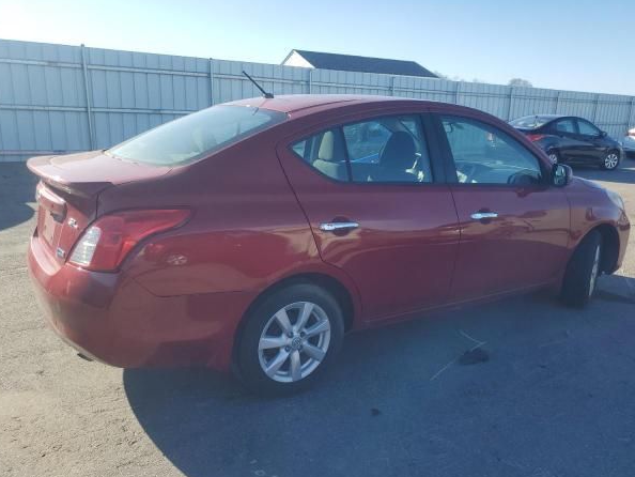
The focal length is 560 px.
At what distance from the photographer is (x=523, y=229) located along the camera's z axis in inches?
162

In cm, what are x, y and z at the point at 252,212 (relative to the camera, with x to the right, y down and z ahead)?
(-34, -14, 293)

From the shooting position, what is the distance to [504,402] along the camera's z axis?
3.30m

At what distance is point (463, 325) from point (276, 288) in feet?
6.44

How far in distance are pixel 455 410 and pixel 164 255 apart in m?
1.86

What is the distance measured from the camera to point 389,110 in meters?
3.62

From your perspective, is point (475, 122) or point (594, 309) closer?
point (475, 122)

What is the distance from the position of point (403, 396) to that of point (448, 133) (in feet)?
5.89

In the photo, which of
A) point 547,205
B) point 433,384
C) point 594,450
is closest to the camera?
point 594,450

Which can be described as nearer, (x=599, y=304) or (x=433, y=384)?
(x=433, y=384)

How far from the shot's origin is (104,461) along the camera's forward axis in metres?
2.68

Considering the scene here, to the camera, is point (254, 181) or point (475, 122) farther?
point (475, 122)

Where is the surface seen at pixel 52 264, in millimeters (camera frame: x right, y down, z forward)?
(-1354, 134, 2888)

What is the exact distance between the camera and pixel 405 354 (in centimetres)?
390

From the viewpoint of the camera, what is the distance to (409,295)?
3.65 metres

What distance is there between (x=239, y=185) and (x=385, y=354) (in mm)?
1687

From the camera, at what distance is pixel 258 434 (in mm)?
2924

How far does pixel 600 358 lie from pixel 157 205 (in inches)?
126

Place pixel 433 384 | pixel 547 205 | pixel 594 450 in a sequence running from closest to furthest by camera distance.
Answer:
pixel 594 450 → pixel 433 384 → pixel 547 205

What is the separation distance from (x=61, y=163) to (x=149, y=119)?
10.8 meters

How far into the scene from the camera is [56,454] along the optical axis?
2721mm

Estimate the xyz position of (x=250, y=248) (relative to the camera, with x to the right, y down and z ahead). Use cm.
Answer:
(-35, 5, 290)

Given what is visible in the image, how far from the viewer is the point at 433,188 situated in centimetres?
367
